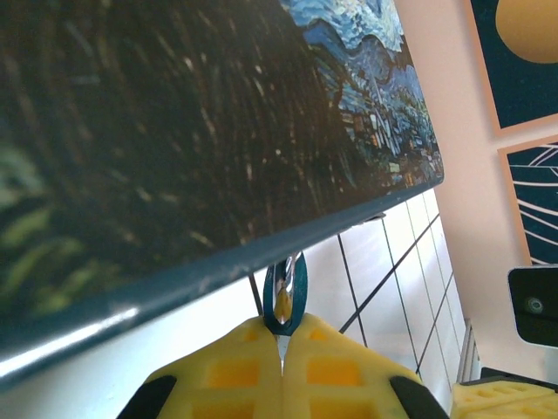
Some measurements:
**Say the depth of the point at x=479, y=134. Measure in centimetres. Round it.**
56 centimetres

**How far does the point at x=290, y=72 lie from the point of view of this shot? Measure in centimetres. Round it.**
6 centimetres

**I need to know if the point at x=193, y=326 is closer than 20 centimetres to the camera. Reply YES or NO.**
YES

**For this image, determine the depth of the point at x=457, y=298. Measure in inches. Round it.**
22 inches

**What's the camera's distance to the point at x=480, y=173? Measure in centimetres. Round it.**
57 centimetres

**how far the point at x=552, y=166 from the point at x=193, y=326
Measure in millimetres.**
611 millimetres

